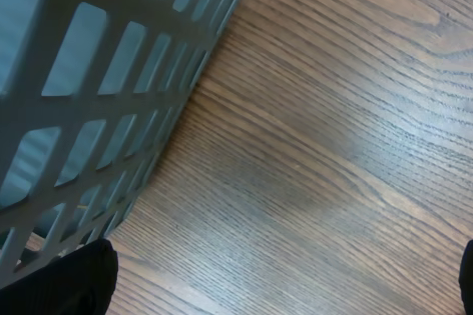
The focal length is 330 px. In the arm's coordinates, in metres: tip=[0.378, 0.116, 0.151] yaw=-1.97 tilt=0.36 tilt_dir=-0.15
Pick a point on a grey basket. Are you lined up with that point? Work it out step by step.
Grey basket: pixel (125, 64)
Spot straight below the gripper: (302, 165)
Offset right in the image ≈ -0.061 m
Offset up in the image ≈ 0.059 m
Image right, in the arm's axes = (cos(yaw), sin(yaw)) = (cos(-1.97), sin(-1.97)) = (-0.389, -0.921)
Image up, in the arm's axes = (-sin(yaw), cos(yaw)) = (0.921, -0.389)
Move = offset right × image right + offset up × image up = -0.061 × (-0.389, -0.921) + 0.059 × (0.921, -0.389) = (0.078, 0.033) m
Target = tip + move = (0.378, 0.116) + (0.078, 0.033) = (0.456, 0.149) m
Length of the move = √(0.078² + 0.033²) = 0.085 m
Lined up (within 0.02 m)? 0.085 ≥ 0.02, so no
